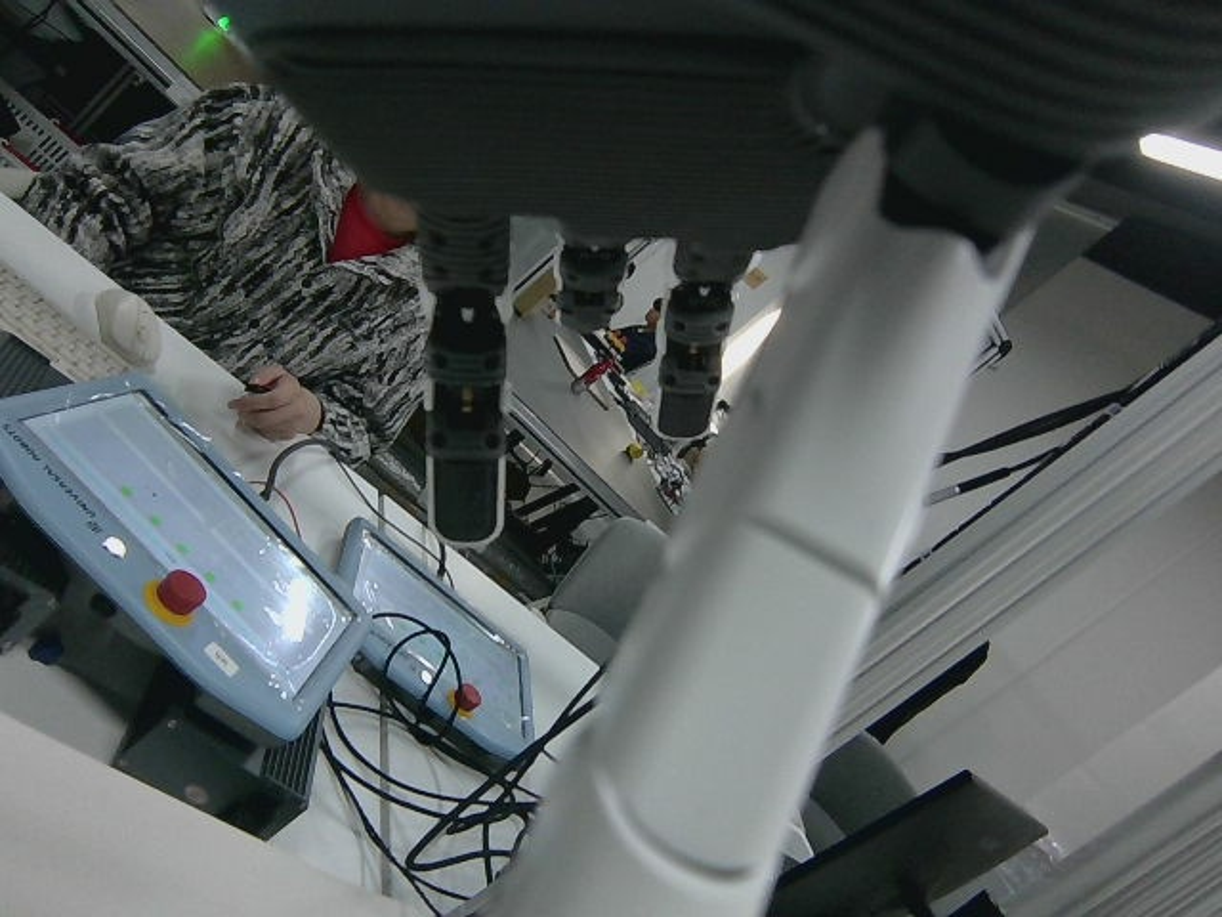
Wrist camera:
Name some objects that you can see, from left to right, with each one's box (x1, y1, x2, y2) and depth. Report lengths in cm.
1. white keyboard: [0, 266, 132, 382]; 81.5 cm
2. white computer mouse: [95, 288, 162, 367]; 94.5 cm

